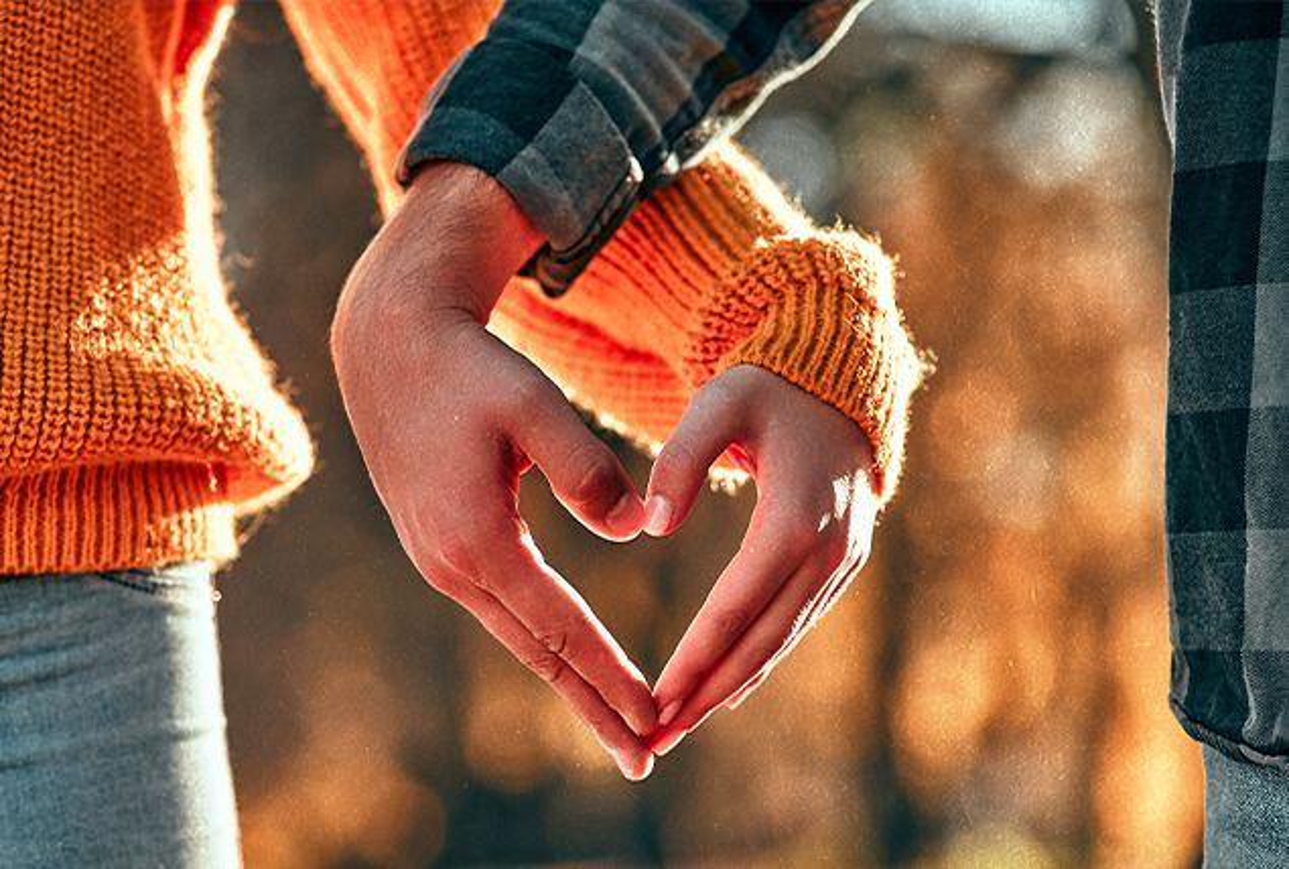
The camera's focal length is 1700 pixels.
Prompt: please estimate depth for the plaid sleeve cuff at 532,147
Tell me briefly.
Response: Its depth is about 0.679 m.

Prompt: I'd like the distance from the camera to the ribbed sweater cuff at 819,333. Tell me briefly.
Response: Close to 0.657 m.

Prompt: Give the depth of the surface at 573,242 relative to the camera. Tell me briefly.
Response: I'd estimate 0.693 m.

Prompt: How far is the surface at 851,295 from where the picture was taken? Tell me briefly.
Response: Estimated at 0.681 m.

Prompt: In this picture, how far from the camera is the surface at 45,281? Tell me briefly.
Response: 0.689 m from the camera.

